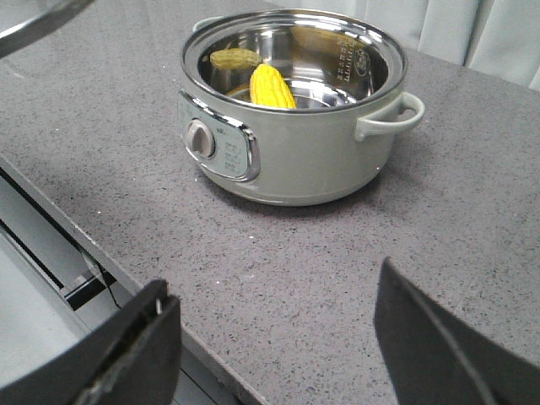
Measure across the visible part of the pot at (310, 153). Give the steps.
Actual span ≈ 23.8 cm
Edges: (179, 107), (423, 107)
Span in the image = 423 - 179 = 244 px
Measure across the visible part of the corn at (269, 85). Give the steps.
Actual span ≈ 4.4 cm
Edges: (250, 85), (287, 85)
Span in the image = 287 - 250 = 37 px
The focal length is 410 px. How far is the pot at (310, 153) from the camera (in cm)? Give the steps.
Distance = focal length * actual span / span in the image = 410 * 23.8 / 244 = 40.0 cm
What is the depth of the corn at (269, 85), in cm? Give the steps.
Distance = focal length * actual span / span in the image = 410 * 4.4 / 37 = 48.8 cm
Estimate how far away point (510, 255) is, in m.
0.419
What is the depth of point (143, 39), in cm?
78.2
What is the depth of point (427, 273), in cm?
40.1
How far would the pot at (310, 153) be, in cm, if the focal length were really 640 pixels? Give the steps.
Distance = focal length * actual span / span in the image = 640 * 23.8 / 244 = 62.4 cm
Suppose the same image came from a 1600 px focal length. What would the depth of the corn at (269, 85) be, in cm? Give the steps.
Distance = focal length * actual span / span in the image = 1600 * 4.4 / 37 = 190.3 cm
